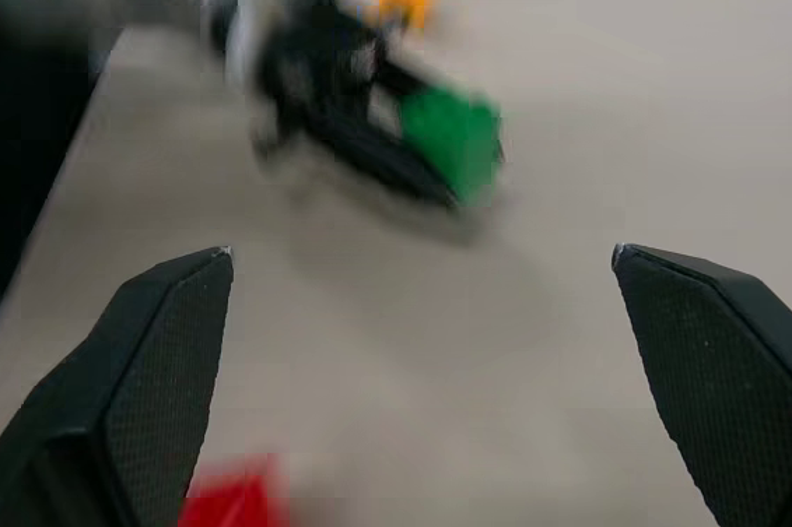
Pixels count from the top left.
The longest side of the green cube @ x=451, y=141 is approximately 5.0cm.
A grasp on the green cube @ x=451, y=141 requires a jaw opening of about 3.5cm.
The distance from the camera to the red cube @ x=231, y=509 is 13.3cm.
